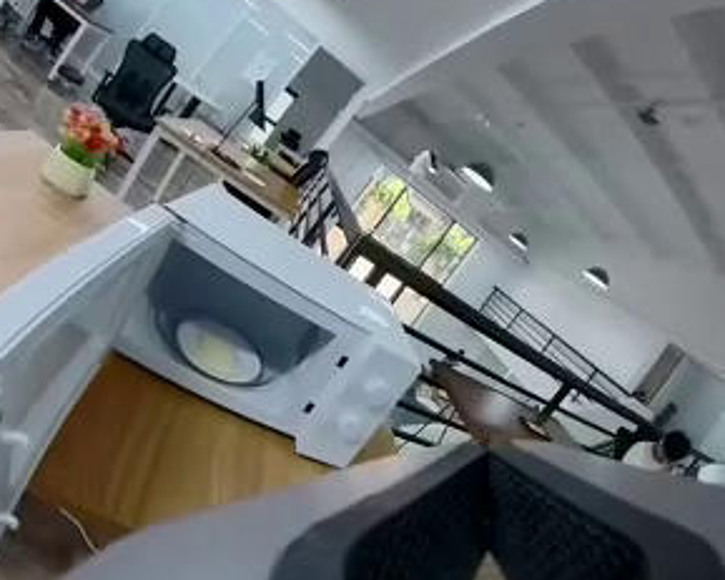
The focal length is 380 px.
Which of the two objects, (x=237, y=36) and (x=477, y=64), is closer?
(x=477, y=64)

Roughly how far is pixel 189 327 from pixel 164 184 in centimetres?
288.9

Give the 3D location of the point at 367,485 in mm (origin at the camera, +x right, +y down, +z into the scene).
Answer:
(-1, 47, 90)

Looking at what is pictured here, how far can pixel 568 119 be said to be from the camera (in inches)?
145.83

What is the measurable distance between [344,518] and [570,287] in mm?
6863

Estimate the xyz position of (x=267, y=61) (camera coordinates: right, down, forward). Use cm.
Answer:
(-139.0, -292.3, 461.0)

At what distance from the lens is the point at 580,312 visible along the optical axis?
5802 millimetres

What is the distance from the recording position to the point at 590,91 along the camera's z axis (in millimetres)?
3026

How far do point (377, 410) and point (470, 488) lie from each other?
1.825ft

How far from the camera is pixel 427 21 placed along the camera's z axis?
12.988 feet

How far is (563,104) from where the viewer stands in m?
3.548

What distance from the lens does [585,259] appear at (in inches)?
221.67

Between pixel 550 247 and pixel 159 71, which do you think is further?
pixel 550 247

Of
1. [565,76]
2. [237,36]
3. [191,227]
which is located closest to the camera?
[191,227]

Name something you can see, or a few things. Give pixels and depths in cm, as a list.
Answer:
- microwave (267, 320): 82.7 cm

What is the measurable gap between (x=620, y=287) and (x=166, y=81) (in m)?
6.672

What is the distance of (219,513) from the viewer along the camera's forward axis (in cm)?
7.8

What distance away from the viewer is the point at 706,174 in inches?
103.83
